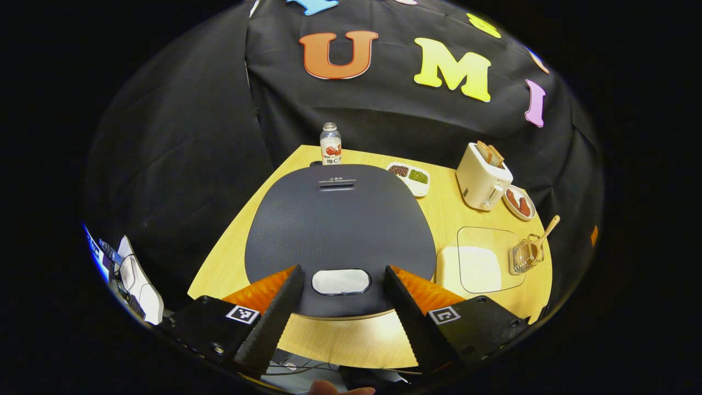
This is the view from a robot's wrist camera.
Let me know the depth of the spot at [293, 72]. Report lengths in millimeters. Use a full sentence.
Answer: The camera sees the spot at [293, 72] at a depth of 507 millimeters.
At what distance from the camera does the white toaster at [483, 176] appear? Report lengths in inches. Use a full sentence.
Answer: The distance between the lens and the white toaster at [483, 176] is 14.1 inches.
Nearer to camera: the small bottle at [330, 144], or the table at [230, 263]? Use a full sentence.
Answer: The small bottle at [330, 144] and the table at [230, 263] differ in depth, and the closer of them is the table.
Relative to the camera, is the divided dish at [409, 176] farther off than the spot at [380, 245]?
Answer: Yes.
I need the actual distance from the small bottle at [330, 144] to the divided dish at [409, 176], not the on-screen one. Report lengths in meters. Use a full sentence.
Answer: In the real scene, the small bottle at [330, 144] and the divided dish at [409, 176] are separated by 0.263 meters, point to point.
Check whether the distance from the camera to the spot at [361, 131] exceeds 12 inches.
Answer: Yes.
